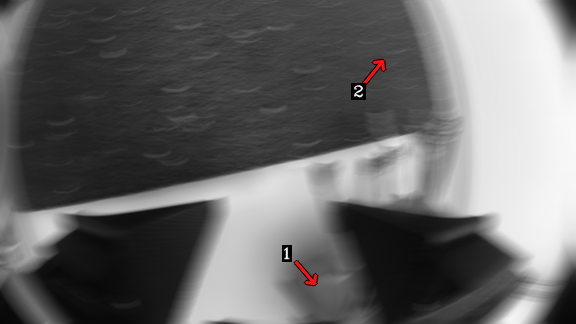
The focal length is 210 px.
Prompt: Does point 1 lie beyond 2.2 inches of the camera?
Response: Yes.

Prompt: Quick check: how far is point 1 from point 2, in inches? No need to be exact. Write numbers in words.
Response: Nine inches.

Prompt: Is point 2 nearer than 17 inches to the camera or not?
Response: Yes.

